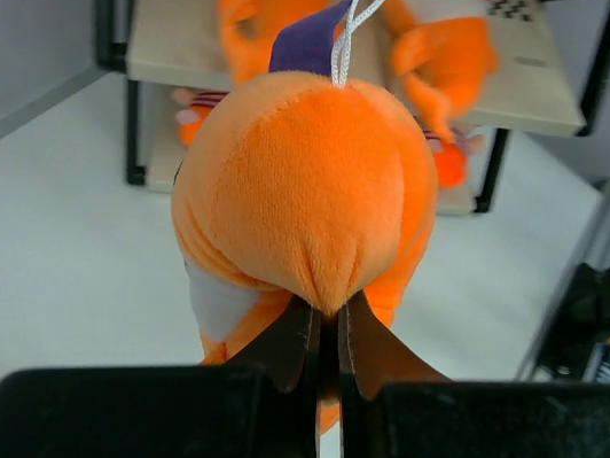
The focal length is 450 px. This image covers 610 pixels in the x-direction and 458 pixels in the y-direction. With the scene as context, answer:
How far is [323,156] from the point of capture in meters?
0.116

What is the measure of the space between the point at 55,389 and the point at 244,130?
3.77 inches

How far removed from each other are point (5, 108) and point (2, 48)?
0.267 ft

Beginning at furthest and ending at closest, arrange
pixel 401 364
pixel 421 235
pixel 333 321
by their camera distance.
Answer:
pixel 421 235, pixel 333 321, pixel 401 364

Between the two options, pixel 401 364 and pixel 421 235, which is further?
pixel 421 235

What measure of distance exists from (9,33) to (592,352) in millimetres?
849

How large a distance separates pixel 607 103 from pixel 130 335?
2.605 ft

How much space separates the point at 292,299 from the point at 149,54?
33.4 cm

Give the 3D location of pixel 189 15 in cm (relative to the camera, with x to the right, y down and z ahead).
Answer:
(-10.3, -19.2, 40.7)

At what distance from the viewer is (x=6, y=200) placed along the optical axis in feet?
1.759

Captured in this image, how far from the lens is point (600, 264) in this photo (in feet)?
2.312

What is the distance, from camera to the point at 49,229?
1.750 ft

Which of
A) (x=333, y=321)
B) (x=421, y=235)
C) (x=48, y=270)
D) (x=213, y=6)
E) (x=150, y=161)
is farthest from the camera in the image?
(x=150, y=161)

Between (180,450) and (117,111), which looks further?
(117,111)

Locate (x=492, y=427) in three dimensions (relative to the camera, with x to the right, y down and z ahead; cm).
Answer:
(1.3, 1.4, 3.1)

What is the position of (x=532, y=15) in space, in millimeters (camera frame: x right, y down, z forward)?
(284, -267, 543)

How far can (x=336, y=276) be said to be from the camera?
0.110m

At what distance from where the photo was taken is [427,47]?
1.328ft

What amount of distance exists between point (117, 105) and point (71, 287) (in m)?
0.258

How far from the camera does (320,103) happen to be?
123 mm

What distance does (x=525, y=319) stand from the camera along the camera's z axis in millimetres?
629

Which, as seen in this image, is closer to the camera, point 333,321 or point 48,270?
point 333,321

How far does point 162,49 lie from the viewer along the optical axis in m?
0.385
